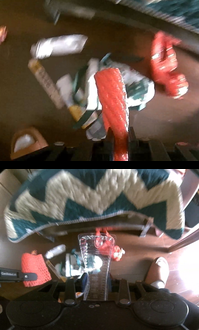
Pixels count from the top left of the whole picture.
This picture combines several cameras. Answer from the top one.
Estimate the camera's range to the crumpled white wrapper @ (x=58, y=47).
47.1 cm
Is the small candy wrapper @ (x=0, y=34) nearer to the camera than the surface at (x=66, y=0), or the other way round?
The surface at (x=66, y=0)
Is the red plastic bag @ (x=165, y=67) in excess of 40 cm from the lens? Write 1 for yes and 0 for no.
1
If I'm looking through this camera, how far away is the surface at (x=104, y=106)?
13.4 cm
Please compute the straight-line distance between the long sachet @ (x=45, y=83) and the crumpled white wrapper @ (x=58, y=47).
10.9 cm
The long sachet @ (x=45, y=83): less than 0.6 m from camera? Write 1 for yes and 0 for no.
1
